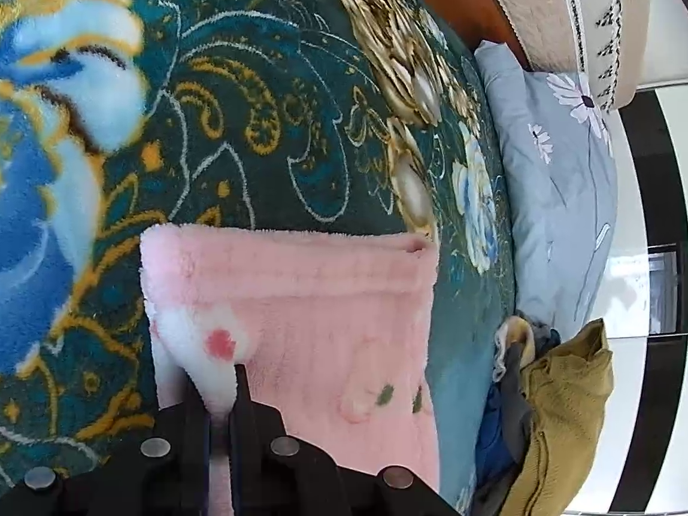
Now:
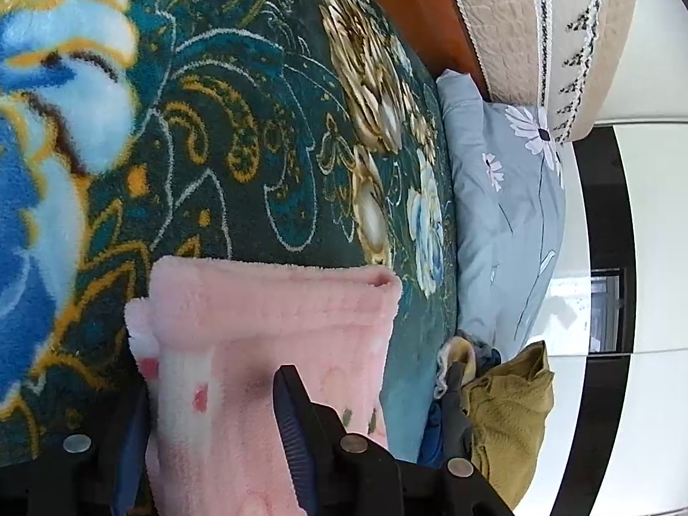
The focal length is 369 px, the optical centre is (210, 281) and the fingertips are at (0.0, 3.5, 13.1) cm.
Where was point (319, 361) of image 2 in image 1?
[350, 331]
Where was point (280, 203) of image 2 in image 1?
[306, 175]
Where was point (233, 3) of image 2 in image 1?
out of view
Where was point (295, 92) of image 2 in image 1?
[315, 67]
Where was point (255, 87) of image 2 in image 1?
[271, 63]
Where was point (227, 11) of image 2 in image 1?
out of view
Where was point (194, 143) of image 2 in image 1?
[208, 119]
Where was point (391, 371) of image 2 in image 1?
[443, 349]
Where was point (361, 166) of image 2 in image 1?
[397, 138]
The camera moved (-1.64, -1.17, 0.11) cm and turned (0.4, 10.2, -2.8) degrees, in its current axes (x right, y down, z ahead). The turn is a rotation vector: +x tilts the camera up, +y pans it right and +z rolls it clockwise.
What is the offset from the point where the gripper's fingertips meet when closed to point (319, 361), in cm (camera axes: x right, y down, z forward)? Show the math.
Match in image 1: (350, 331)
Lens distortion: small
Without the rotation = (350, 331) rotated by (-0.4, -10.2, 2.8) degrees = (277, 336)
Shift in x = 277 - 319 = -42 px
Pixels from centre = 277 - 210 = 67 px
Depth = (focal length * move right - pixels from centre * move ahead) / shift = (369 * (-1.64) - 67 * 0.11) / (-42) = (-605.16 - 7.37) / (-42) = -612.53 / (-42) = 14.6 cm
Right of the camera: about 4.5 cm
Down from the camera: about 3.3 cm
Offset = (right, down, depth) - fingertips = (4.5, 3.3, 14.6) - (0.0, 3.5, 13.1) = (4.5, -0.2, 1.5) cm
Is that point where the fingertips would close? maybe
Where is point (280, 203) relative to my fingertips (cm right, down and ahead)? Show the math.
Match in image 1: (306, 175)
Lens distortion: too large to triangulate
Depth: about 18.4 cm
Right of the camera: about 3.6 cm
Down from the camera: about -4.0 cm
Offset = (right, down, depth) - fingertips = (3.6, -4.0, 18.4) - (0.0, 3.5, 13.1) = (3.6, -7.5, 5.3) cm
Is that point where the fingertips would close? no
